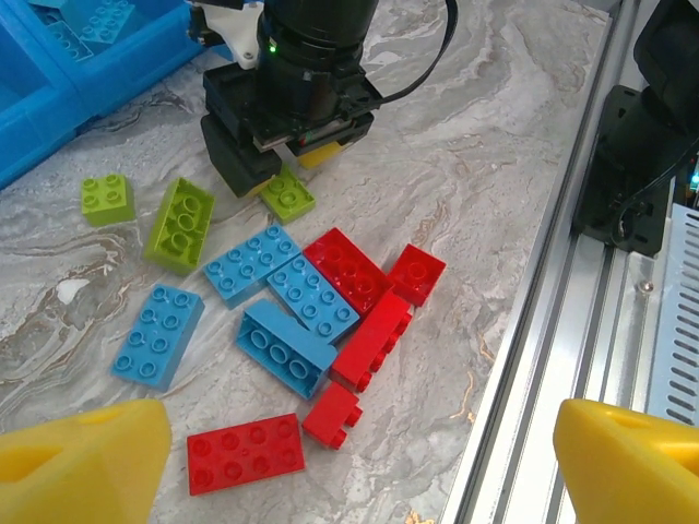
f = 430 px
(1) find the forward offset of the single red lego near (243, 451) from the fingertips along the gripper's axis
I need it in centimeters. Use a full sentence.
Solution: The single red lego near (243, 451) lies ahead of the gripper tips, along the gripper axis, by 10.3 centimeters.
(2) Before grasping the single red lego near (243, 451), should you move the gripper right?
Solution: No.
